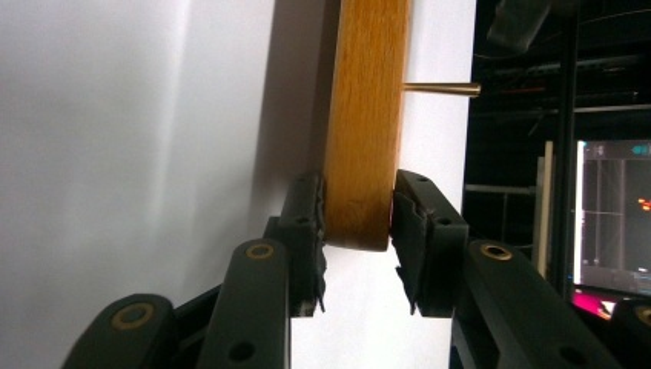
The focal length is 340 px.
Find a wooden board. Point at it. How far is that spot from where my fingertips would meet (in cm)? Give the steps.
Where the fingertips would meet: pixel (351, 203), depth ≈ 11.2 cm
Wooden board: pixel (373, 20), depth ≈ 9.7 cm
Forward = object depth − fingertip depth = 9.7 − 11.2 = -1.5 cm
Right of the fingertips ≈ 0.5 cm
Down from the fingertips ≈ -5.4 cm
Distance = √(forward² + right² + down²) = √((-1.5)² + 0.5² + (-5.4)²) = 5.6 cm
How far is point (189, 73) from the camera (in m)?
0.105
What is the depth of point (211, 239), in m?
0.116
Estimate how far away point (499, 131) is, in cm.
169.9
